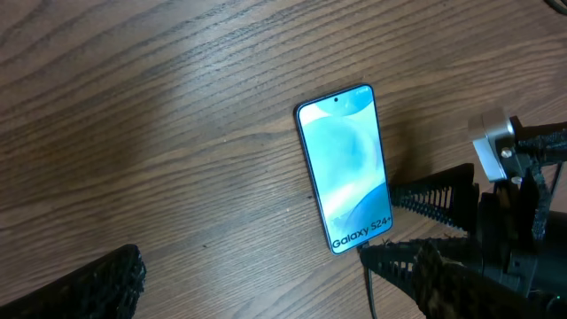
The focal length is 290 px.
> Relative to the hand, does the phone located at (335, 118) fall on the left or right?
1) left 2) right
2) right
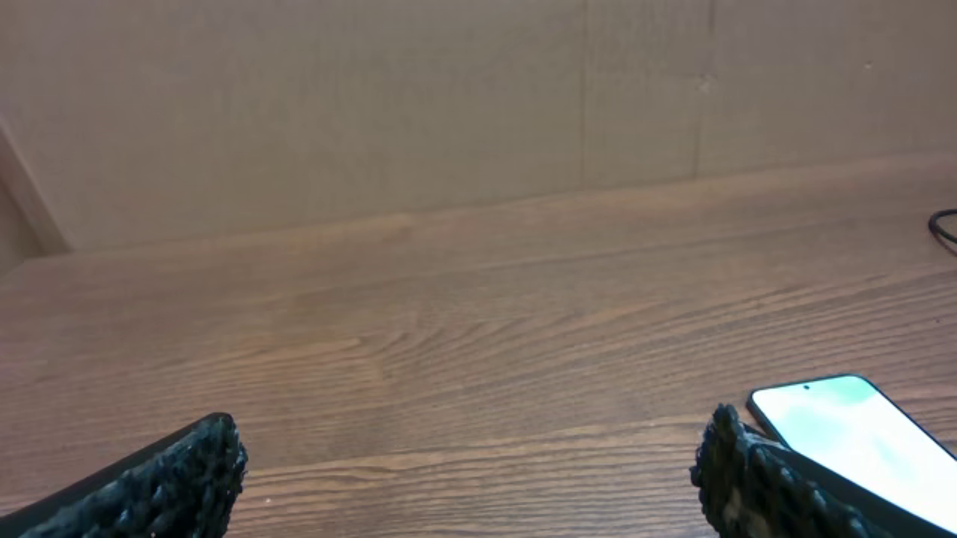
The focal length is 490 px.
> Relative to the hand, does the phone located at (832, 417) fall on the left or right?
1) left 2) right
2) right
